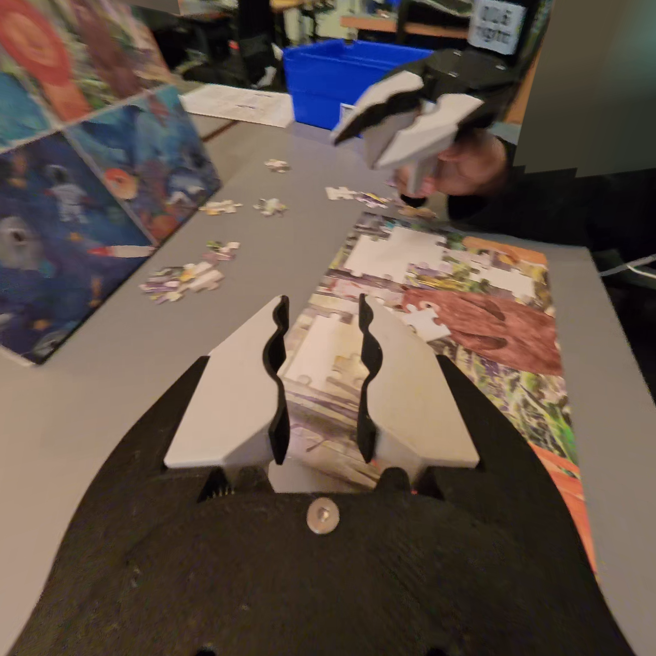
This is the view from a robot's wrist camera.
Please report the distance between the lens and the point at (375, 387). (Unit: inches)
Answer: ~3.2 in
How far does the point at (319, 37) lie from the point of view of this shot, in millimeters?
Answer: ~4152 mm
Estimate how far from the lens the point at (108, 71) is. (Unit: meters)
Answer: ~0.246 m
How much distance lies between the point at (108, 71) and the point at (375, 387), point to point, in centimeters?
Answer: ~36.3 cm
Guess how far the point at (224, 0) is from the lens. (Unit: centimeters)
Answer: ~215.6 cm
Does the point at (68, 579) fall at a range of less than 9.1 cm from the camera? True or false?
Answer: true
